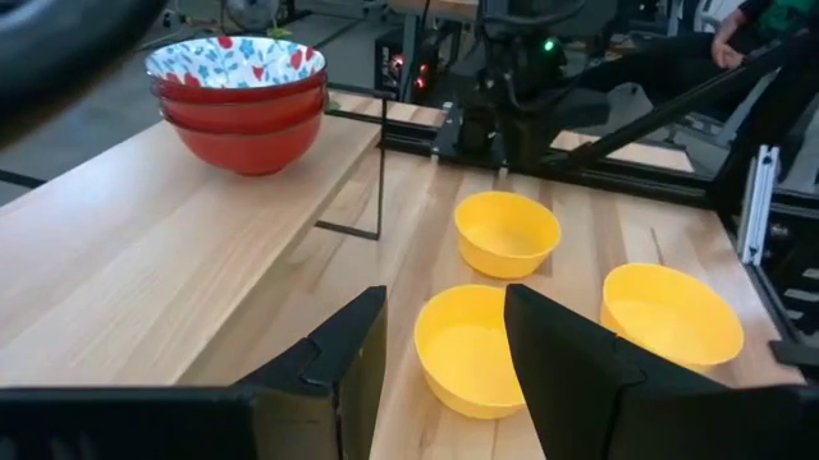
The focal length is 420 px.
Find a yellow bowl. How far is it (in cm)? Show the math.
Position in the image: (462, 345)
Edge pixels: (453, 287), (478, 418)
Apparent span = √((478 − 453)² + (418 − 287)²) = 133 px
Real span ≈ 11.3 cm
Distance = focal length × real span / apparent span = 420 × 11.3 / 133 = 35.7 cm
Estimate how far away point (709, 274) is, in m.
0.494
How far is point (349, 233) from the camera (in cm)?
51.3
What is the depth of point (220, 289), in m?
0.233
